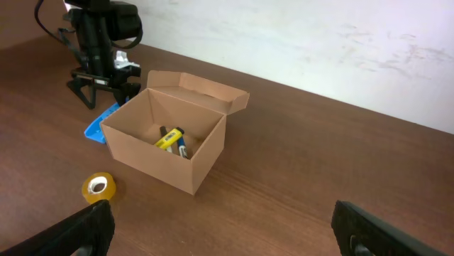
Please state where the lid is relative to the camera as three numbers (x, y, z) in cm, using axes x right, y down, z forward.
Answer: (-6.6, -9.8, 60.0)
